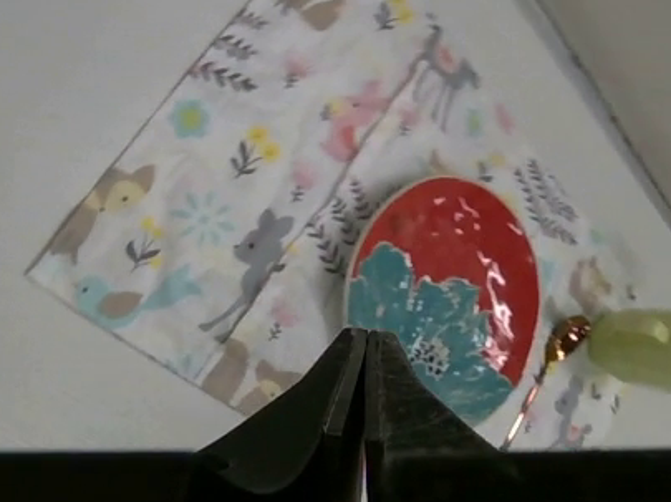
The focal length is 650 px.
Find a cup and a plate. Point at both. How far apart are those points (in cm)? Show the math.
Cup: pixel (663, 348), depth: about 59.7 cm
Plate: pixel (443, 269), depth: about 54.7 cm
Difference in the image plane: about 22.1 cm
Depth difference = 59.7 - 54.7 = 5.0 cm
Straight-line distance = sqrt(difference in the image plane^2 + depth difference^2) = sqrt(22.1^2 + 5.0^2) = 22.7 cm
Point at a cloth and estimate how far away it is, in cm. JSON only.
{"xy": [337, 95], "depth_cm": 49.0}
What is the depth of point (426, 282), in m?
0.536
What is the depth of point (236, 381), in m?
0.447
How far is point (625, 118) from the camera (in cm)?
71.2
